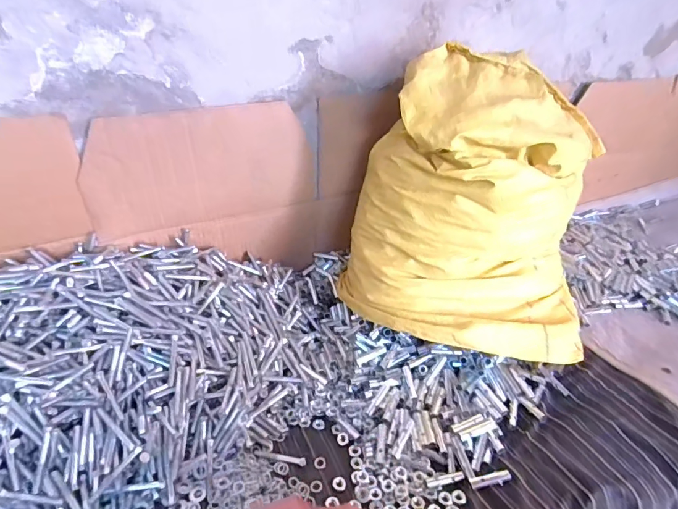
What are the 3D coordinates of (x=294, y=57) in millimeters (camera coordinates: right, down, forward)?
(-59, -259, 551)

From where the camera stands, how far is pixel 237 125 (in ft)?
1.85

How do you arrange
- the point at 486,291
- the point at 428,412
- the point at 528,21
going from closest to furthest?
the point at 428,412
the point at 486,291
the point at 528,21

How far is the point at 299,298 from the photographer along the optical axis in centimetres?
62.9

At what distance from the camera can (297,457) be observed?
1.503 feet

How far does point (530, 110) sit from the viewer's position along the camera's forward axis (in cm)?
48.8

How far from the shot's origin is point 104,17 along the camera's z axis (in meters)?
0.45

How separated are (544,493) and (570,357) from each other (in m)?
0.20

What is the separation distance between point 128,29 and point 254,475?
49.7 centimetres

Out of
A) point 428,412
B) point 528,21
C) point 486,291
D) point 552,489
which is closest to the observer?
point 552,489

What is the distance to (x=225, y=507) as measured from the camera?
410 millimetres

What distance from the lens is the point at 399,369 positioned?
1.789 ft

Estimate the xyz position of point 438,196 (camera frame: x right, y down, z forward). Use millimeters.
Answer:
(121, -70, 508)

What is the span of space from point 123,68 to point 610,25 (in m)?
0.78

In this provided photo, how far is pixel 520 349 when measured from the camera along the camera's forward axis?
54.9 cm

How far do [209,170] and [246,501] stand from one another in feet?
1.30

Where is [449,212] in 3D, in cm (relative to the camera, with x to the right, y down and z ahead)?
(13.5, -5.1, 51.0)

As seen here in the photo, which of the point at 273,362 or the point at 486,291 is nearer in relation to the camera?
the point at 273,362

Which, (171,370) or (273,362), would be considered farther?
(273,362)

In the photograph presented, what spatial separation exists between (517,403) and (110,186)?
584mm

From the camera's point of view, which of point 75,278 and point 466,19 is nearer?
point 75,278

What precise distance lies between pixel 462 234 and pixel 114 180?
44.6 centimetres

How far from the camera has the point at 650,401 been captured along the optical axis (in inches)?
20.92
